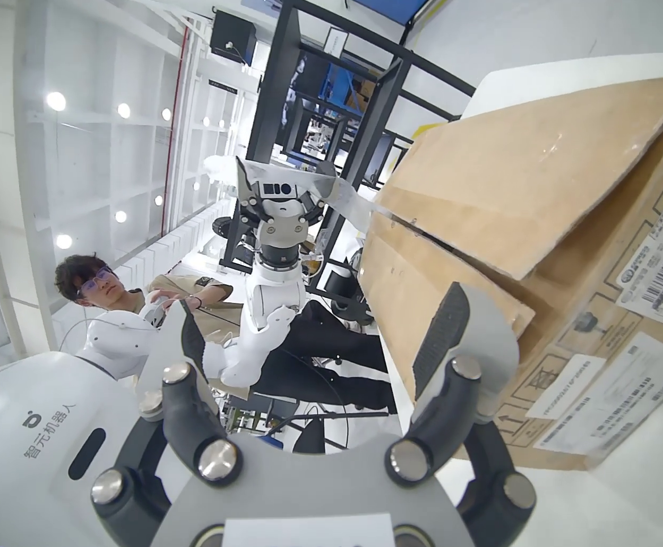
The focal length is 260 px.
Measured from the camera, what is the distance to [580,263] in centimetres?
12.5

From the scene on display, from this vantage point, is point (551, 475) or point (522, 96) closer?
point (551, 475)

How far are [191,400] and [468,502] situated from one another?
0.251 feet

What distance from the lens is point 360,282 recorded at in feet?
1.35

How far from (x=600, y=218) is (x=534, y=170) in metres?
0.04

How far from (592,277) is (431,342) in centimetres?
10.2

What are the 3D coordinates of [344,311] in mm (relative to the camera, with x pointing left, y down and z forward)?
(-80, 277, 1760)

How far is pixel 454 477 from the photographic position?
32.8 centimetres

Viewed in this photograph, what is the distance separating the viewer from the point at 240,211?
33.6cm

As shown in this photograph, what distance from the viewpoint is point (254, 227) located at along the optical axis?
35.4 centimetres

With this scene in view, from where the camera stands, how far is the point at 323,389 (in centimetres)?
103.8

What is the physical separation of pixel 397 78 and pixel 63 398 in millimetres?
981

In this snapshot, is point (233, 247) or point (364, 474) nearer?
point (364, 474)

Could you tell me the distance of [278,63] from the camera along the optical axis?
674mm

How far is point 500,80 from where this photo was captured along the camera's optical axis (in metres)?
0.47

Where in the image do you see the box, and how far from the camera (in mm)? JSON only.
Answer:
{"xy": [498, 197], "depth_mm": 166}

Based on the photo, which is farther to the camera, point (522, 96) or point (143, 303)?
point (143, 303)

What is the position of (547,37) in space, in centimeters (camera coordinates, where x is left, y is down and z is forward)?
(-109.6, -119.3, 115.0)
